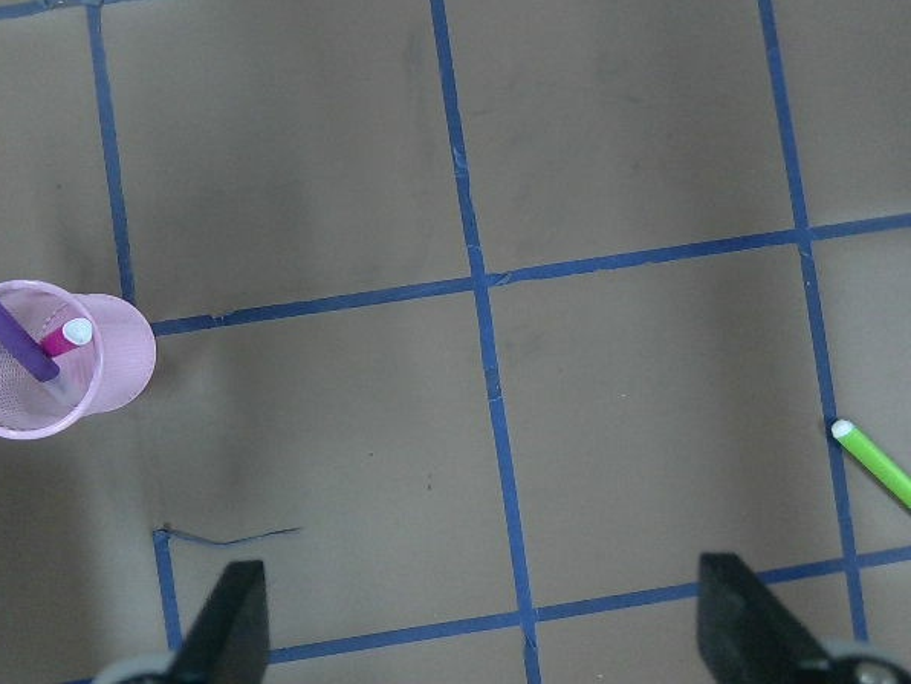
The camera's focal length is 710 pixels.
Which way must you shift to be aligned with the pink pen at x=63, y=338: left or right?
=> Left
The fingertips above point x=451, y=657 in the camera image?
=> Yes
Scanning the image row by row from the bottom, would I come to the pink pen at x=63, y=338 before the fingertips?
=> No
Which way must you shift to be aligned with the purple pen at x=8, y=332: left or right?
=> Left
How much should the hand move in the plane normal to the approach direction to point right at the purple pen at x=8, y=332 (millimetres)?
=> 239 mm left and 24 mm up
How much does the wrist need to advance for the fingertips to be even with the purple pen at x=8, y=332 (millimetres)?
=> 229 mm
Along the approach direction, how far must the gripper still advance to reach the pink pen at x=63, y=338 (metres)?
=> 0.244 m
